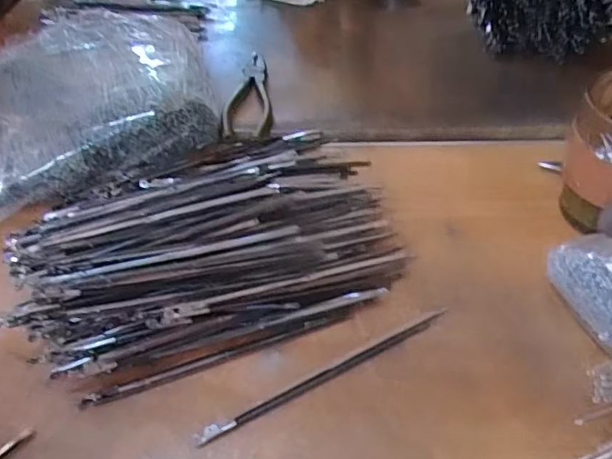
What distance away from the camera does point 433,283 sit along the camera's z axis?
387 millimetres

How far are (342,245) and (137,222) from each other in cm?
14.8

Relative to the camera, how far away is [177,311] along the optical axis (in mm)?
336

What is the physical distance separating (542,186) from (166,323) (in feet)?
1.096

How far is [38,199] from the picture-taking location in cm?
47.1

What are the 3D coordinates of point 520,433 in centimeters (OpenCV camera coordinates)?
(12.6, 12.0, 30.3)

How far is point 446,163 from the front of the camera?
0.487m

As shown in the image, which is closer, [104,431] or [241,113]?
[104,431]

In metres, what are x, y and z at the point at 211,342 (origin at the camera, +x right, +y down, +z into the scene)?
(-0.064, 0.077, 0.354)

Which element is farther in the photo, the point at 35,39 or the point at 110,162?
the point at 35,39

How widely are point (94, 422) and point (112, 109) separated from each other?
0.270m

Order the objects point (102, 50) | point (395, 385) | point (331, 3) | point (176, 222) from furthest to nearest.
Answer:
1. point (331, 3)
2. point (102, 50)
3. point (176, 222)
4. point (395, 385)

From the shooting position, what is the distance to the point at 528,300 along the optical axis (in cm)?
36.7

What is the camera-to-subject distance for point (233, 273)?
36.2 cm

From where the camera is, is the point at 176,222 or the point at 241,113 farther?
the point at 241,113

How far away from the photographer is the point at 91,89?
48.7 cm

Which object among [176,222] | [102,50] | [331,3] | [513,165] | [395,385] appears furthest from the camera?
[331,3]

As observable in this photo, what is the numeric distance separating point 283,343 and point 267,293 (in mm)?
37

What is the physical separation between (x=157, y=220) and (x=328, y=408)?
0.572ft

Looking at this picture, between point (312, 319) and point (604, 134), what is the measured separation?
0.233 metres

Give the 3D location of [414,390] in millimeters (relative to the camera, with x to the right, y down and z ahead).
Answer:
(69, 102, 328)

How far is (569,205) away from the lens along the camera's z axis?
41.0 centimetres

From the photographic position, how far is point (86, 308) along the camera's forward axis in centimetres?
34.1
